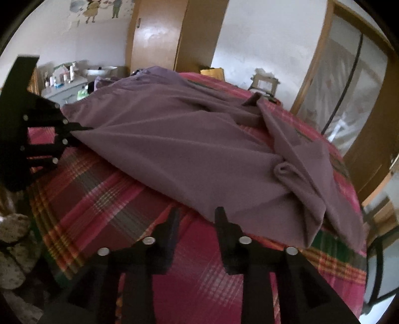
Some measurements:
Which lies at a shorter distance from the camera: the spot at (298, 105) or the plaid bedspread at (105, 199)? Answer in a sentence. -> In the depth comparison of the spot at (298, 105) and the plaid bedspread at (105, 199), the closer one is the plaid bedspread at (105, 199).
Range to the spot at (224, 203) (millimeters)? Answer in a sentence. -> Measured from the camera, the spot at (224, 203) is 156 mm away.
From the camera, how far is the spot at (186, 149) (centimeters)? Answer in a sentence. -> The spot at (186, 149) has a depth from the camera of 17.8 cm.
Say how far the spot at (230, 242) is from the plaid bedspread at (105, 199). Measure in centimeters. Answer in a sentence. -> The distance from the spot at (230, 242) to the plaid bedspread at (105, 199) is 12.7 cm.
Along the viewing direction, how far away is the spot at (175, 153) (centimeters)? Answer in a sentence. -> The camera sees the spot at (175, 153) at a depth of 17.5 cm.
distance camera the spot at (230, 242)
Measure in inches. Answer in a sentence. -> Along the camera's viewing axis, the spot at (230, 242) is 3.0 in out.
